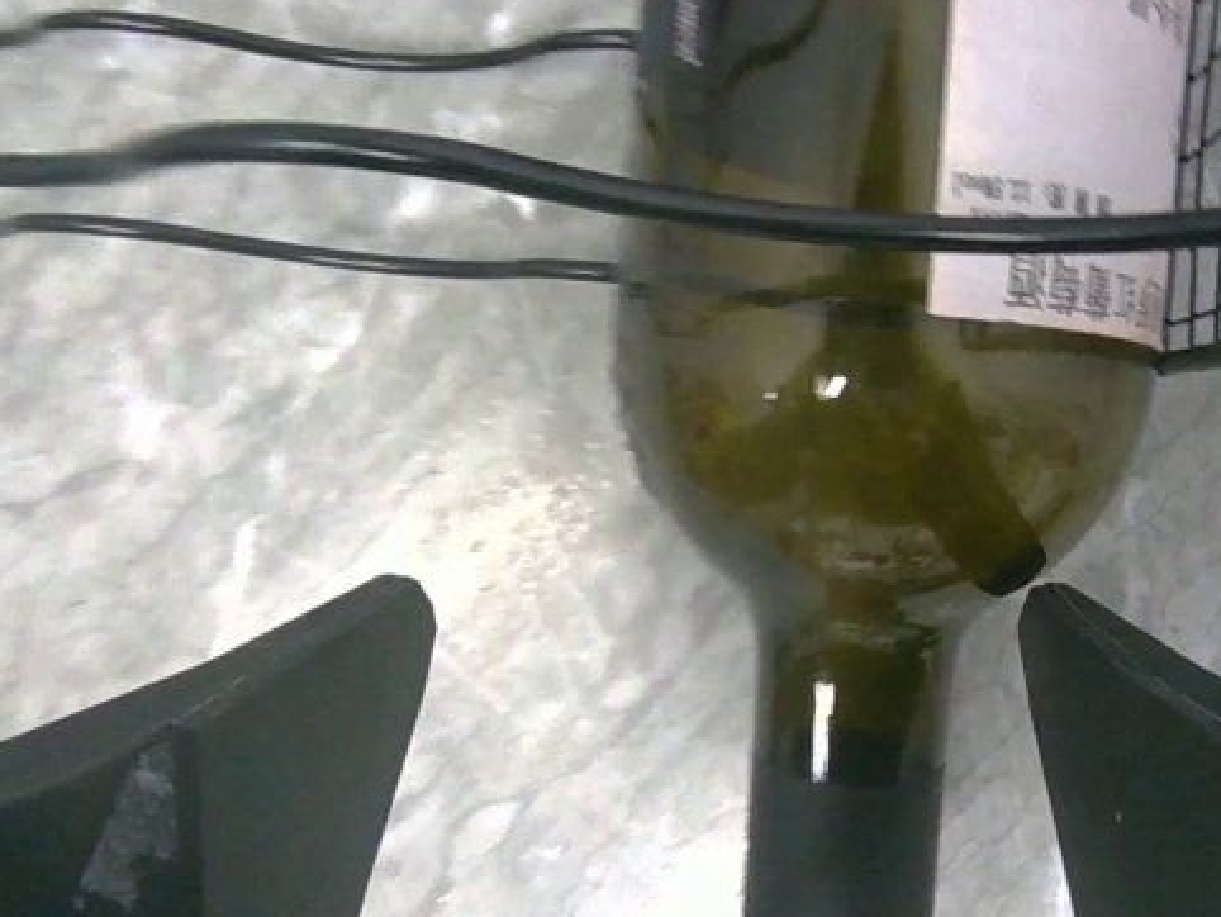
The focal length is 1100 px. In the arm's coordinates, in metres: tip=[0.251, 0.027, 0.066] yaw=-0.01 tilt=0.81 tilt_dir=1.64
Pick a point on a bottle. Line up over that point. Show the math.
Bottle: pixel (915, 16)
Spot straight below the gripper: (758, 545)
Gap right in the image: about 0.024 m
Gap up in the image: about 0.068 m
Image right, in the arm's axes = (cos(yaw), sin(yaw)) = (cos(-0.01), sin(-0.01)) = (1.000, -0.010)
Image up, in the arm's axes = (-sin(yaw), cos(yaw)) = (0.010, 1.000)
Move = gap right * image right + gap up * image up = 0.024 * (1.000, -0.010) + 0.068 * (0.010, 1.000) = (0.025, 0.068) m
New position = tip + move = (0.251, 0.027) + (0.025, 0.068) = (0.276, 0.095) m
Distance to move = sqrt(0.025^2 + 0.068^2) = 0.072 m
Already lined up (within 0.02 m)? 0.072 >= 0.02, so no
